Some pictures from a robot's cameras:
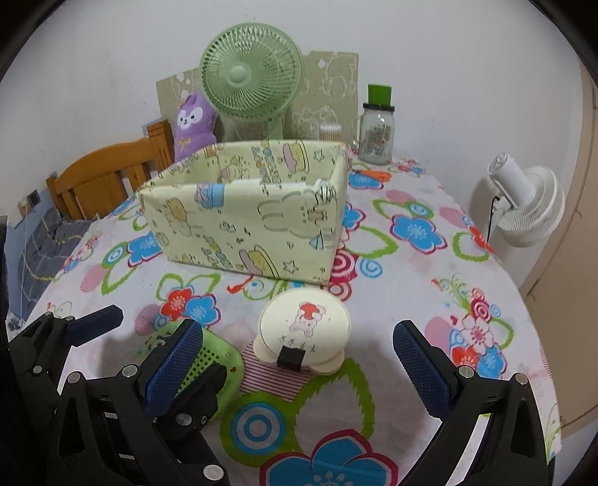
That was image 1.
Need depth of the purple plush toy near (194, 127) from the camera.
0.482 m
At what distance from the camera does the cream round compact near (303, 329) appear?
0.170 m
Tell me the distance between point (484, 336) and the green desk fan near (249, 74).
0.490 m
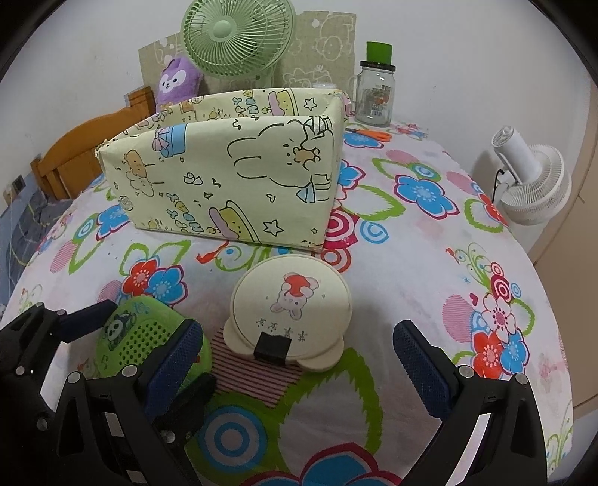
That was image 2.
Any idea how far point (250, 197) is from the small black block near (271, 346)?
0.088 m
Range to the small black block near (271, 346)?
0.116 m
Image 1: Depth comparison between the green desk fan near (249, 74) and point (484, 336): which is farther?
the green desk fan near (249, 74)
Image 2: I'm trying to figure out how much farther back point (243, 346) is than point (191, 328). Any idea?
0.022 m
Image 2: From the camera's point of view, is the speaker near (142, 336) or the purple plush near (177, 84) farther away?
the purple plush
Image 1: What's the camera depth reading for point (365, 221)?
0.292 m
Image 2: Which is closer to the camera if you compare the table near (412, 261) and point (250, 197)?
point (250, 197)
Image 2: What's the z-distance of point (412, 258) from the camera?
0.164 m
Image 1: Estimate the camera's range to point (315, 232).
0.172 m
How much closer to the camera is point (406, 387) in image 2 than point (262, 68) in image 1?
0.193 m
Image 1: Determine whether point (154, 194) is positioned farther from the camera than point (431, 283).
no
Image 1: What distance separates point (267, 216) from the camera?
0.171 m
